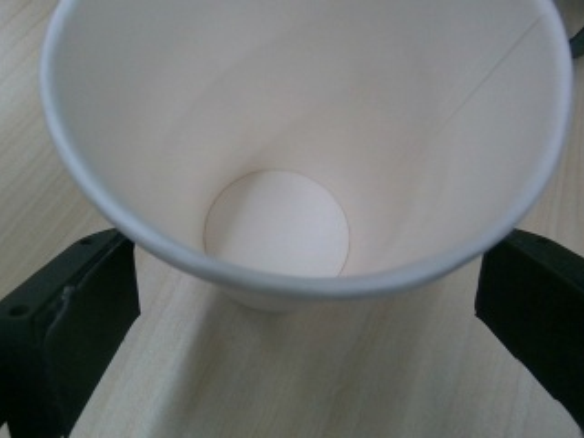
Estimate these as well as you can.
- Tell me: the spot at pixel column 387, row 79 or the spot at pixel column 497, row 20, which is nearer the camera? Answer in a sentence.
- Comparing the spot at pixel column 387, row 79 with the spot at pixel column 497, row 20, the nearer to the camera is the spot at pixel column 497, row 20.
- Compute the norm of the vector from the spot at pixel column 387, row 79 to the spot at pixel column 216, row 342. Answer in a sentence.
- Going straight from the spot at pixel column 387, row 79 to the spot at pixel column 216, row 342 covers 11.1 cm.
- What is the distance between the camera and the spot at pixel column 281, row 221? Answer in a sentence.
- From the lens, the spot at pixel column 281, row 221 is about 17.4 cm away.
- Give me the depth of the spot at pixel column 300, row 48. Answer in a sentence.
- In this image, the depth of the spot at pixel column 300, row 48 is roughly 12.1 cm.
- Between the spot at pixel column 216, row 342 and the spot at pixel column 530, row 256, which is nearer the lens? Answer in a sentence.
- Comparing the spot at pixel column 530, row 256 and the spot at pixel column 216, row 342, the smaller distance from the camera belongs to the spot at pixel column 530, row 256.
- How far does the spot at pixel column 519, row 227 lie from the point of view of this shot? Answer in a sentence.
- Looking through the camera, the spot at pixel column 519, row 227 is about 18.2 cm away.
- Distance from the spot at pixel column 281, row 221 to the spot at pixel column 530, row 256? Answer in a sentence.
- The distance from the spot at pixel column 530, row 256 to the spot at pixel column 281, row 221 is 10.9 cm.
